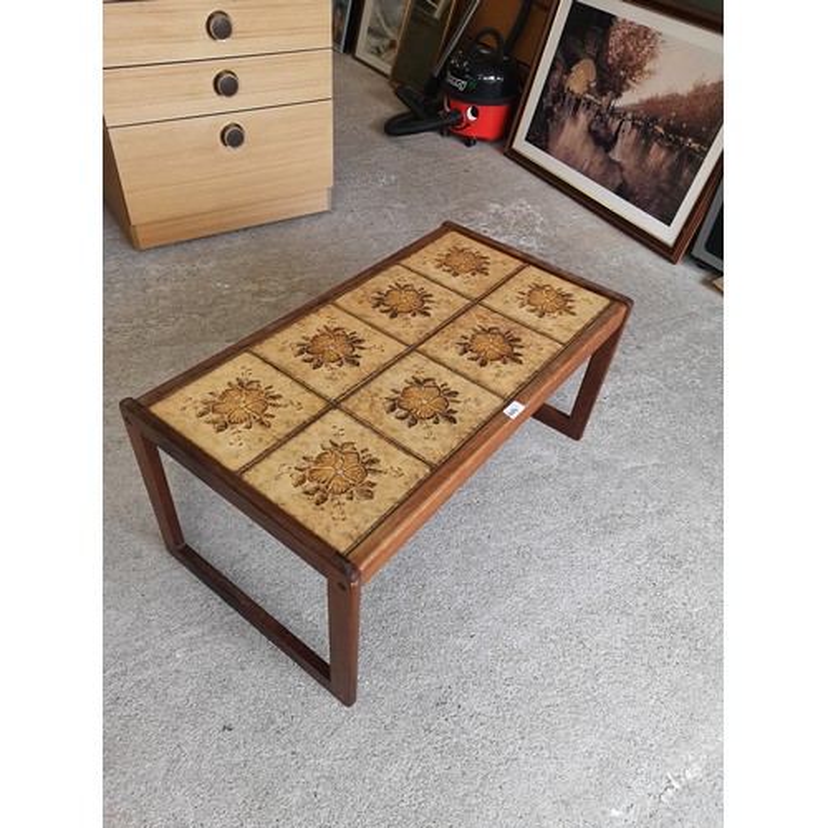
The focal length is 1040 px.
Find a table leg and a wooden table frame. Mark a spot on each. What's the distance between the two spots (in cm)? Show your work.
Table leg: pixel (242, 603), depth: about 178.3 cm
Wooden table frame: pixel (399, 525), depth: about 148.4 cm
Gap across the image: about 32.0 cm
Depth gap = 178.3 - 148.4 = 29.9 cm
Distance = sqrt(gap across the image^2 + depth gap^2) = sqrt(32.0^2 + 29.9^2) = 43.8 cm
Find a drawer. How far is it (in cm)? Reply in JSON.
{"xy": [202, 86], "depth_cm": 235.0}
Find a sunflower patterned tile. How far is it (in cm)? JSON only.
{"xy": [336, 477], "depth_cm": 154.2}
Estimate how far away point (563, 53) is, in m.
2.979
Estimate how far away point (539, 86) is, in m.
3.066
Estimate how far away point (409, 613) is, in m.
1.829
